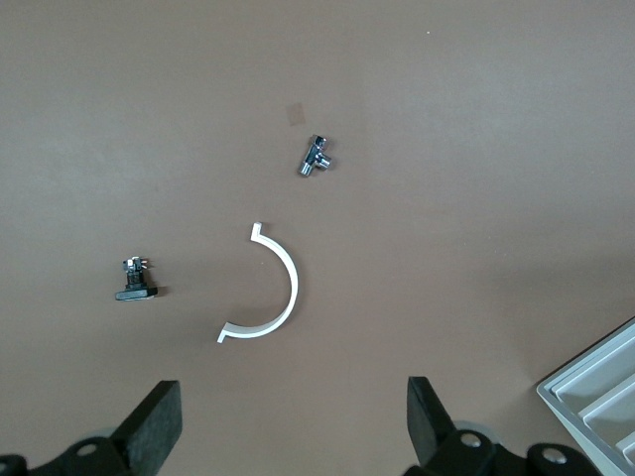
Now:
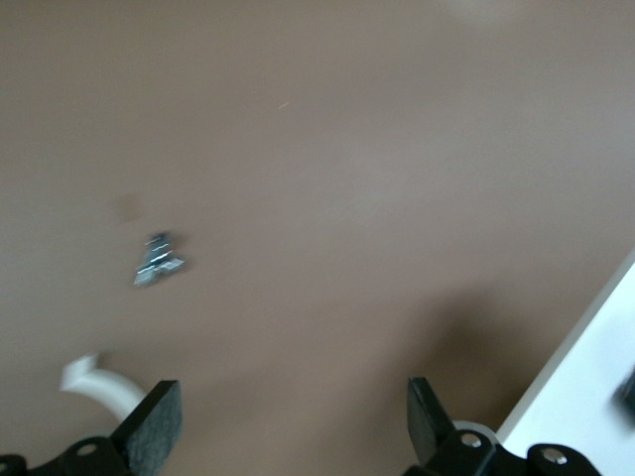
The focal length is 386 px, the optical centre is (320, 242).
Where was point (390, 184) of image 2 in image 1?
[516, 110]
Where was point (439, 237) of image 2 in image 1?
[553, 163]
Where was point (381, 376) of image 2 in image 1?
[478, 274]
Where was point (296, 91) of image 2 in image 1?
[442, 17]
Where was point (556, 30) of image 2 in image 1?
out of view
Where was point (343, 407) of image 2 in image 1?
[442, 292]
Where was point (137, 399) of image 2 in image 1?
[291, 259]
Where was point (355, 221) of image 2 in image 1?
[478, 141]
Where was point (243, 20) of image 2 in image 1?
out of view
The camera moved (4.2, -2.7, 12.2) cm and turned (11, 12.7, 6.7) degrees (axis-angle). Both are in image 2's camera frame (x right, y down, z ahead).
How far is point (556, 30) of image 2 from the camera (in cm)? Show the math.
Match in image 1: out of view, so can't triangulate
Depth ≈ 55.7 cm
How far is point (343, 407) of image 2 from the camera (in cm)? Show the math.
Match in image 1: (442, 292)
Lens distortion: small
With the camera's turn undone = (442, 292) rotated by (-11, -12.7, -6.7) degrees = (365, 356)
Disparity in y = 356 − 407 = -51 px
Pixels from centre = 356 − 242 = 114 px
Depth = (focal length × move down − pixels from centre × move ahead) ÷ disparity = (386 × (-2.7) − 114 × 12.2) ÷ (-51) = (-1042.2 − 1390.8) ÷ (-51) = -2433 ÷ (-51) = 47.7 cm
